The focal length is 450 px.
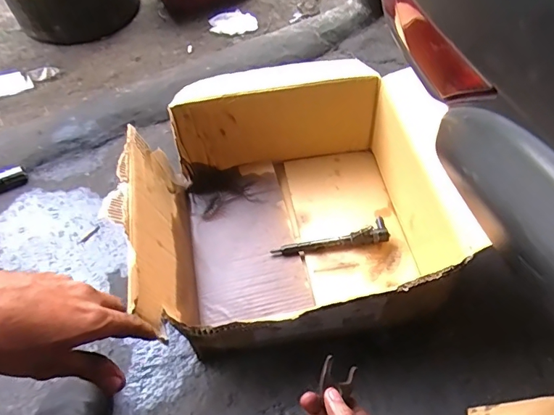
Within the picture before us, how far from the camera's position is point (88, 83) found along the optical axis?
1180 millimetres

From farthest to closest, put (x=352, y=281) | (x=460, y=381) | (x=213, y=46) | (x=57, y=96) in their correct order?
(x=213, y=46), (x=57, y=96), (x=352, y=281), (x=460, y=381)

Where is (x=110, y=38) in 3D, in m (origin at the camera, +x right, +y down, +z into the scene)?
(-0.494, -0.500, 1.321)

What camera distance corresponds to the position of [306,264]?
0.826 m

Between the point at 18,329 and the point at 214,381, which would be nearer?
the point at 18,329

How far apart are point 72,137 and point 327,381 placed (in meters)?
0.868

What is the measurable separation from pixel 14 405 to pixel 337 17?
3.943 feet

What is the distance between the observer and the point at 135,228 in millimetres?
683

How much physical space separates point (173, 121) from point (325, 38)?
627mm

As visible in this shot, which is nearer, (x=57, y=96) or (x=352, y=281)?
(x=352, y=281)

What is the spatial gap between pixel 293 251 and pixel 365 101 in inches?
13.50

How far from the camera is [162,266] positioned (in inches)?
28.67

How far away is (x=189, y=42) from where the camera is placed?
4.362 feet

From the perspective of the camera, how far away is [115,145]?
1.042 metres

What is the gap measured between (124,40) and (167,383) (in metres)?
1.026

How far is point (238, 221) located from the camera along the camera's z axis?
0.906 metres

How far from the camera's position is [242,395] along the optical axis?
70.7cm

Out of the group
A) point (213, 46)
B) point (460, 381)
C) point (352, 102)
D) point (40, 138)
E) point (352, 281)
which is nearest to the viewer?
point (460, 381)

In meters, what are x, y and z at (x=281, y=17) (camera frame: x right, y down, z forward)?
(0.015, -0.593, 1.388)

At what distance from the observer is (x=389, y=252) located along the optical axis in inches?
33.04

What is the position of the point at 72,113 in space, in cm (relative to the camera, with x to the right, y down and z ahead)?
(-49.1, -22.6, 107.0)

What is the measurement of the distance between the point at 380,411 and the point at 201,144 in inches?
23.50

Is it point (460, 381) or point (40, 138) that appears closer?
point (460, 381)
